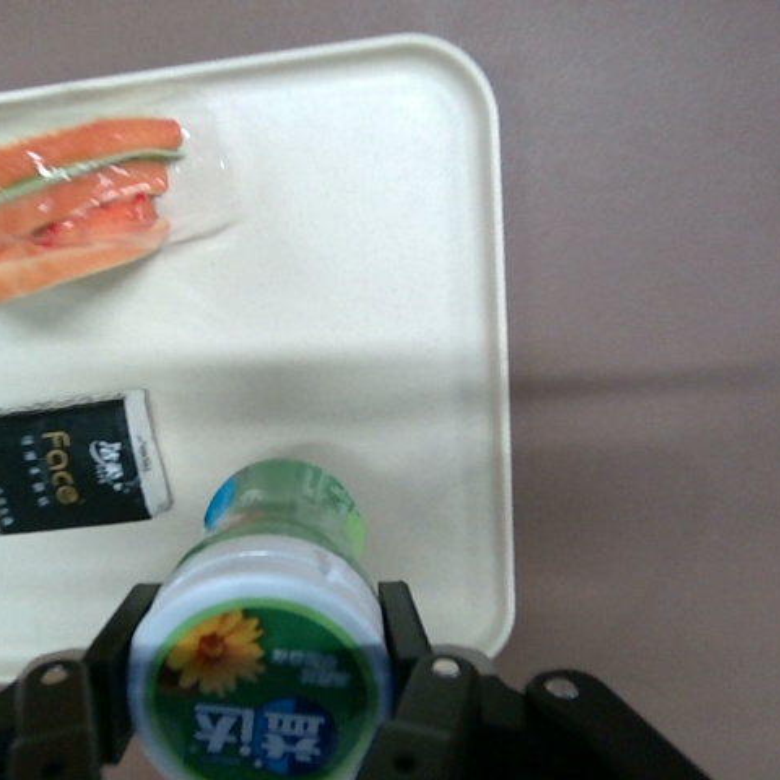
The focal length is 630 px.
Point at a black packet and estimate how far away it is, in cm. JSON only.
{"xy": [64, 463], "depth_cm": 26.3}
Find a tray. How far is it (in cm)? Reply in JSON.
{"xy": [330, 333], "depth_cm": 26.6}
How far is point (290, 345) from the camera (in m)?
0.27
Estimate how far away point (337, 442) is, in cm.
27.6
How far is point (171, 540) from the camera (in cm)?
29.6
